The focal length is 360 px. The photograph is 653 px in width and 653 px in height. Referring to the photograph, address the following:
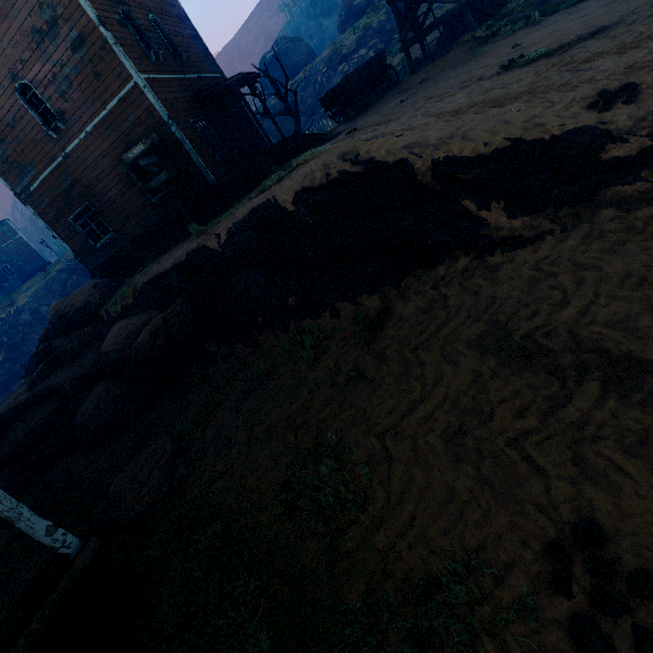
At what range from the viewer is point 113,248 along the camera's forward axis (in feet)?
52.0

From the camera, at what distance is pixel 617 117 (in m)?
5.34

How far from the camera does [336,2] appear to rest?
53.6 meters

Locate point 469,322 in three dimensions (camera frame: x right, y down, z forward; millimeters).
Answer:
(1874, -51, 4878)

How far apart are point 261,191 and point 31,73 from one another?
9.70m

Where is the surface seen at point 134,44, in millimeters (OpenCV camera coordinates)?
(-6704, -9821, 12454)

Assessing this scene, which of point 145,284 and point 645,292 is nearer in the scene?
point 645,292

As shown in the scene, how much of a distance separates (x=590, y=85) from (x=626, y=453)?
673cm

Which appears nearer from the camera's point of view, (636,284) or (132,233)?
(636,284)

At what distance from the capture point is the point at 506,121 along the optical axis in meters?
6.67

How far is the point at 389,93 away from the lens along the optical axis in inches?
628

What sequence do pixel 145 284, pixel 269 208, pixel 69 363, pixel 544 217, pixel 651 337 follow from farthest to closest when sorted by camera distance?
1. pixel 69 363
2. pixel 145 284
3. pixel 269 208
4. pixel 544 217
5. pixel 651 337

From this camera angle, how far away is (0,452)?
9.84m

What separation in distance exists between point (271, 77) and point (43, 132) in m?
11.0

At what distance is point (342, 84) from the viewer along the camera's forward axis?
52.1 ft

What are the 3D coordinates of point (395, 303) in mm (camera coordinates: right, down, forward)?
(1161, -395, 6245)

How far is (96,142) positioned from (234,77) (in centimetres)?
587

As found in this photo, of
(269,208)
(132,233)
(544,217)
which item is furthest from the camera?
(132,233)

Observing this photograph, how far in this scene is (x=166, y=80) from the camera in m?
13.4

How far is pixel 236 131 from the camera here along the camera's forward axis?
17.0 metres

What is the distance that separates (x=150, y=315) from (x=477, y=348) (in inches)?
344

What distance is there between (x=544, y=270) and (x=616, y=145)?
208 centimetres

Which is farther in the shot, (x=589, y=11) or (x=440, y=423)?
(x=589, y=11)
